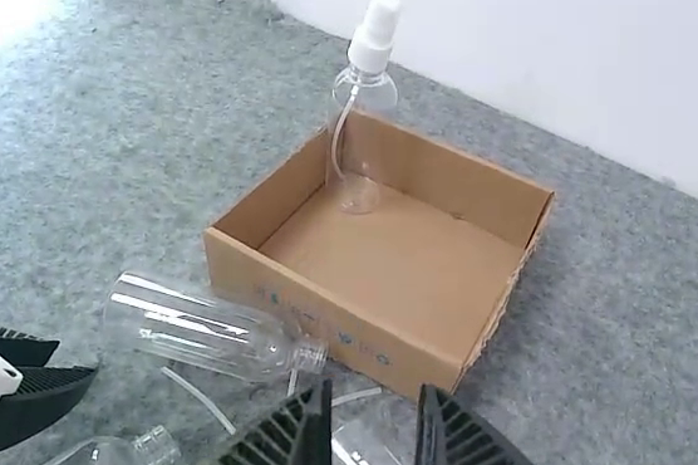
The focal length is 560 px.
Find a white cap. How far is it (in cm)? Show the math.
Position in the image: (369, 48)
Edges: (359, 25), (393, 36)
Apparent span = sqrt((393 - 359)^2 + (36 - 25)^2) = 36 px
Actual span ≈ 2.2 cm
Depth = focal length * actual span / apparent span = 560 * 2.2 / 36 = 34.2 cm
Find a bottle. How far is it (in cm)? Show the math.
Position in the image: (364, 86)
Edges: (332, 97), (396, 104)
Apparent span = sqrt((396 - 332)^2 + (104 - 97)^2) = 64 px
Actual span ≈ 4.4 cm
Depth = focal length * actual span / apparent span = 560 * 4.4 / 64 = 38.5 cm
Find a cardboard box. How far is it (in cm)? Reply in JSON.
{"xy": [406, 283], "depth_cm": 39.0}
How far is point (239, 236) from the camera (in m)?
0.367
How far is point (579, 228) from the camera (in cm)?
44.3
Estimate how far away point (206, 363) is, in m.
0.318
